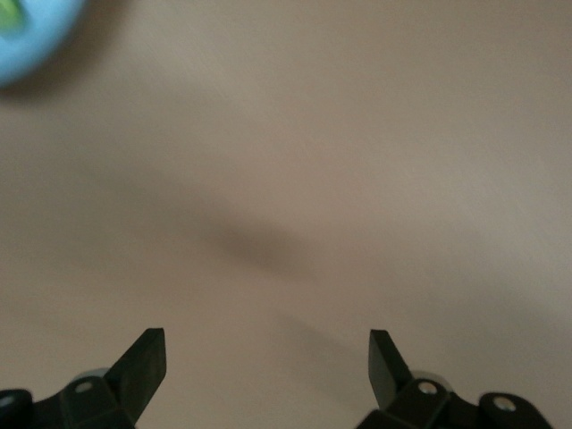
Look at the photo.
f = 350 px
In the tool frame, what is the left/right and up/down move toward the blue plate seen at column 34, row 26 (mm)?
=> Left 146mm, up 175mm.
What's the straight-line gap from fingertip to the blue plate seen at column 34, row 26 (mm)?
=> About 237mm.
